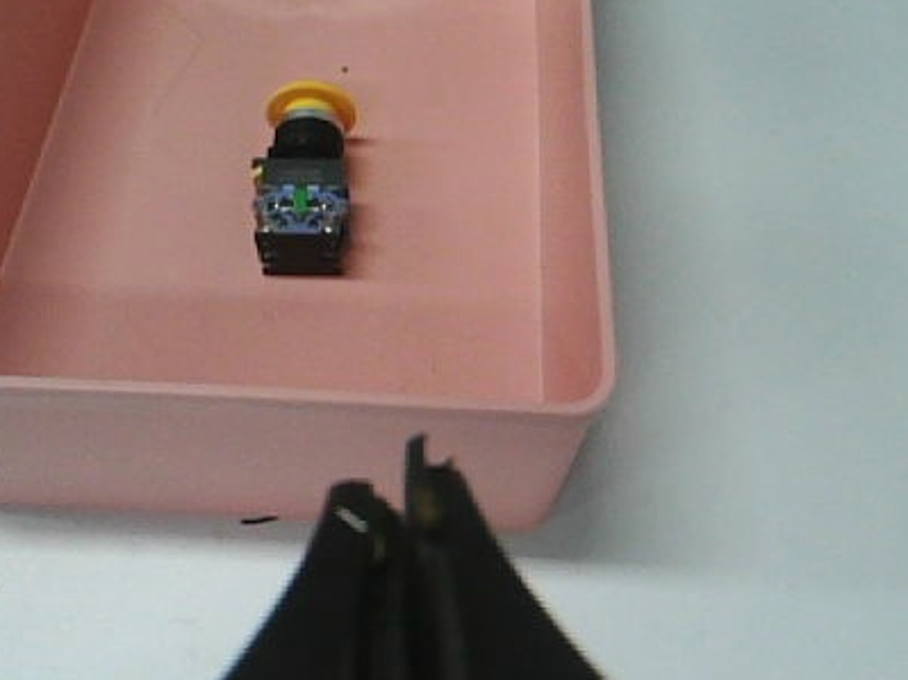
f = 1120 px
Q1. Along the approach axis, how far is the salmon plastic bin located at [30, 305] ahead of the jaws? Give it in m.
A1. 0.314 meters

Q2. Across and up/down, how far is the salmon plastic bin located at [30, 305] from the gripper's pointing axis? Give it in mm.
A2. left 145 millimeters; down 104 millimeters

